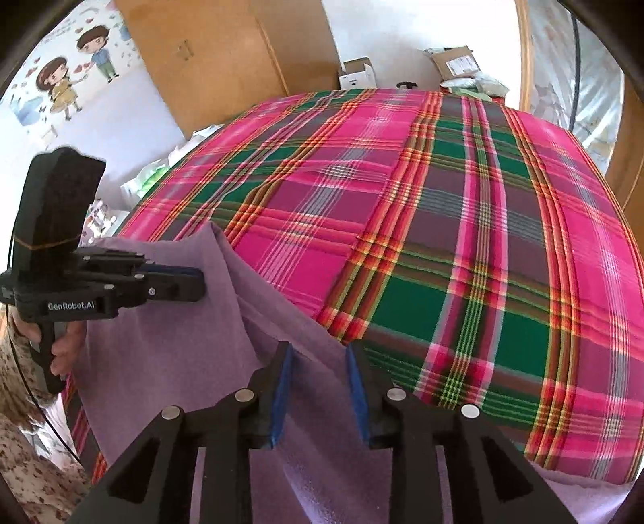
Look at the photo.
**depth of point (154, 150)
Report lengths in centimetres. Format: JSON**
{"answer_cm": 103.4}

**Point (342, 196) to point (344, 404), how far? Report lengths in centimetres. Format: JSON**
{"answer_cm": 16.4}

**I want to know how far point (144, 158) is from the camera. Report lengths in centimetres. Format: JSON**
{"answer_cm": 99.6}

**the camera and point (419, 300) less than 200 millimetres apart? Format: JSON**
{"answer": true}

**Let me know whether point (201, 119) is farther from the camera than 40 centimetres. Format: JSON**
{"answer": true}

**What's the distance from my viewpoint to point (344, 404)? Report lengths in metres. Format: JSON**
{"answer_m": 0.111}

